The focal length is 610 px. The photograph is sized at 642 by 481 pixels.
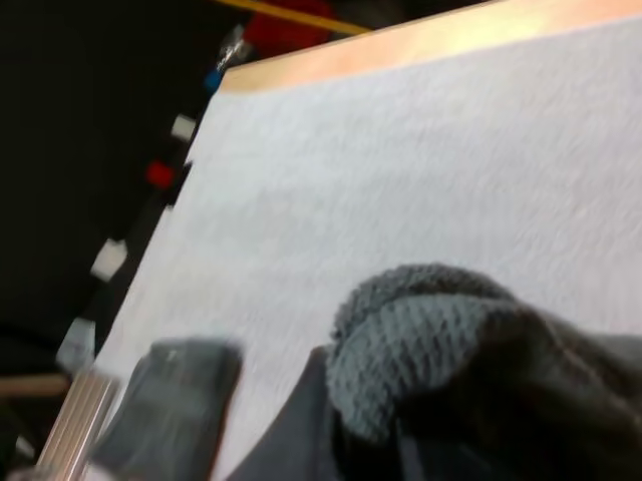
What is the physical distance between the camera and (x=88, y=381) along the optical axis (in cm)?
70.7

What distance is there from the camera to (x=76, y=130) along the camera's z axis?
46.29 inches

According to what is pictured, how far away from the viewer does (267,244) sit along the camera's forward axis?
0.642m

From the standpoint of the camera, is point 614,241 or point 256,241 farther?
point 256,241

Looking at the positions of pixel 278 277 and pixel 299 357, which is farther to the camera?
pixel 278 277

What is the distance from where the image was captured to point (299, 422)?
0.081 m

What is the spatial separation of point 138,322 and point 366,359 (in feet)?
2.226

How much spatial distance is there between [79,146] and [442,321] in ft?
4.021

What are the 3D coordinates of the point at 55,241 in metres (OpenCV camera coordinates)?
(-0.536, -0.018, 1.211)

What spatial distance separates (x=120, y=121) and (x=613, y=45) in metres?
0.984

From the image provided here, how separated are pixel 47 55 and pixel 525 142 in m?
0.938

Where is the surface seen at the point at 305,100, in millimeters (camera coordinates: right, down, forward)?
(-27, -174, 712)

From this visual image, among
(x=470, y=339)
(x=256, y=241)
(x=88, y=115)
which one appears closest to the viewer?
(x=470, y=339)

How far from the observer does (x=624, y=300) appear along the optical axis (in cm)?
39.7

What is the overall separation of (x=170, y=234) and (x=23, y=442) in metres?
0.711

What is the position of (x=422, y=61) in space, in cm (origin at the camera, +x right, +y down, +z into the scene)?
(9.5, -18.9, 61.6)

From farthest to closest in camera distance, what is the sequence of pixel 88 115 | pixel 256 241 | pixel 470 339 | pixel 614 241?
1. pixel 88 115
2. pixel 256 241
3. pixel 614 241
4. pixel 470 339

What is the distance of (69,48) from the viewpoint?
1.127 meters

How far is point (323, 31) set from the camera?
113.7 cm

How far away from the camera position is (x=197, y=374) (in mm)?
560

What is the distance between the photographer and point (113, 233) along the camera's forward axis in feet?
4.226

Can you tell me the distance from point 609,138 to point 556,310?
0.137 metres
